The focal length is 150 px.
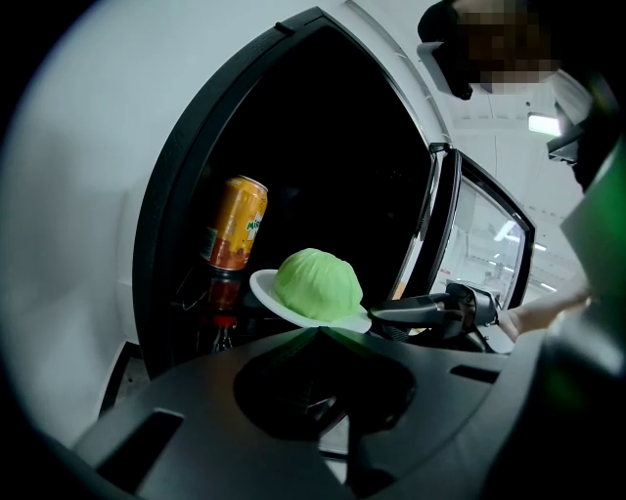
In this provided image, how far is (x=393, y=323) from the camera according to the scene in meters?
0.149

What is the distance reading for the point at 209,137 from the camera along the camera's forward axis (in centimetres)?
7.4

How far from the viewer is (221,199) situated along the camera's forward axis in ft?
0.460

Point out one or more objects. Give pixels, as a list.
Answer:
- open fridge (322, 146)

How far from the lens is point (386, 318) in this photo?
0.498ft

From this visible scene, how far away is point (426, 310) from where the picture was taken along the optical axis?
5.52 inches

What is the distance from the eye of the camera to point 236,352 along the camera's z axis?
0.055m

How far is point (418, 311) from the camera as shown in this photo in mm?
143

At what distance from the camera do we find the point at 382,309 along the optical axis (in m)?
0.159
